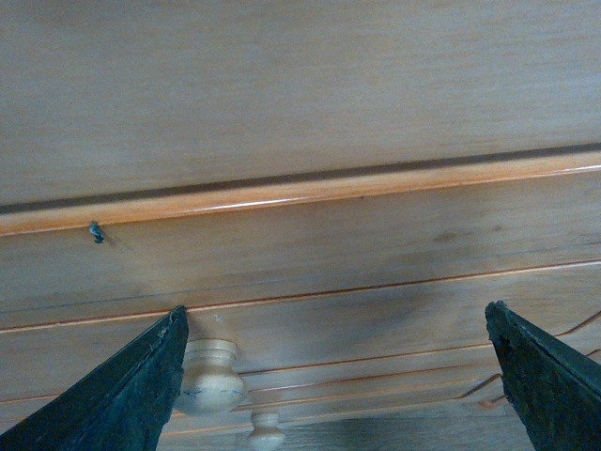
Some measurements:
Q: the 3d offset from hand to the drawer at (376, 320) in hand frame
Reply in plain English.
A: 15 mm to the right, 11 mm down and 9 mm forward from the fingertips.
